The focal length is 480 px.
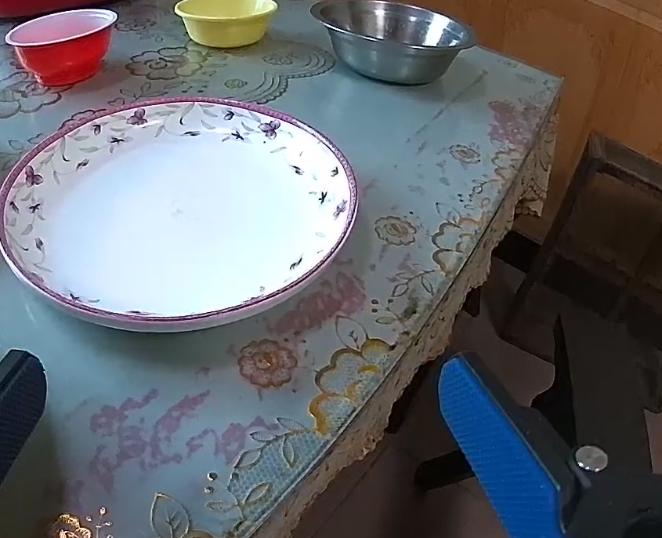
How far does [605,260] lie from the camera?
4.219 ft

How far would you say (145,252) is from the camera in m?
0.277

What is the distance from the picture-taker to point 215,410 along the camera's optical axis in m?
0.220

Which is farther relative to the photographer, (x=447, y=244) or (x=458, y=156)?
(x=458, y=156)

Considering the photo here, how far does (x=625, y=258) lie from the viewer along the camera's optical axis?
48.64 inches

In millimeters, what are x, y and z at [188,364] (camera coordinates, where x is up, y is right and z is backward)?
(-49, -71, -233)

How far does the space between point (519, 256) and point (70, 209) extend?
5.064ft

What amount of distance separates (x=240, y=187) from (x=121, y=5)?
20.73 inches

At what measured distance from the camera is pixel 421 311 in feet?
0.928

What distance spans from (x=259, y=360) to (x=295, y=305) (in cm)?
4.2

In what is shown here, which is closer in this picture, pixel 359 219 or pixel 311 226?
pixel 311 226

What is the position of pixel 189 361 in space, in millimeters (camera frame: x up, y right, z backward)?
(-48, -70, -234)

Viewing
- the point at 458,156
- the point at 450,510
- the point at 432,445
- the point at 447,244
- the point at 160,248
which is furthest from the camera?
the point at 432,445

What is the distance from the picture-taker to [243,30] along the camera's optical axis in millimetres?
504

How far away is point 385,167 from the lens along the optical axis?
0.384 m

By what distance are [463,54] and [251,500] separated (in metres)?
0.600

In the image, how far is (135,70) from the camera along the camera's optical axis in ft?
1.514

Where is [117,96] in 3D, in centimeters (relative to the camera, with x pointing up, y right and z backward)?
(16.8, -20.7, -41.7)

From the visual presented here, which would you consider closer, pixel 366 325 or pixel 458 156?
pixel 366 325

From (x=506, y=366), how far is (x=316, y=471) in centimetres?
123.0

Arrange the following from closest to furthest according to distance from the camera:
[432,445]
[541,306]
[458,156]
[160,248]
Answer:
[160,248] < [458,156] < [432,445] < [541,306]

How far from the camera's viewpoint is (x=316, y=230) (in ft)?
0.971

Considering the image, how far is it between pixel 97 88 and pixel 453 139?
0.360m
